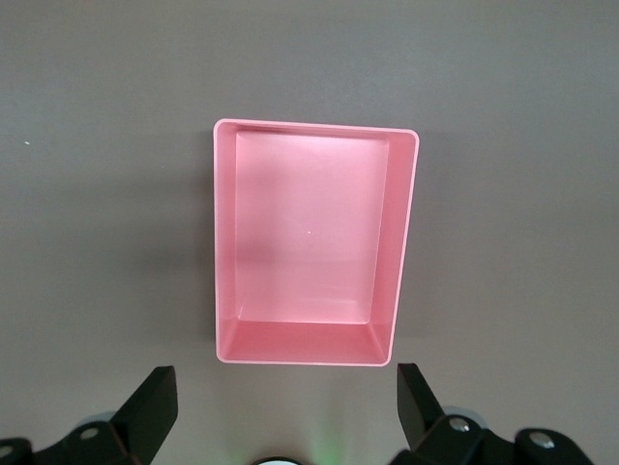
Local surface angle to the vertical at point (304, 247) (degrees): 89°
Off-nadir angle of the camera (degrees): 16°
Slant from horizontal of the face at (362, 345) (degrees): 87°
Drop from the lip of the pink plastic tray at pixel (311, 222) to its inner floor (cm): 9 cm
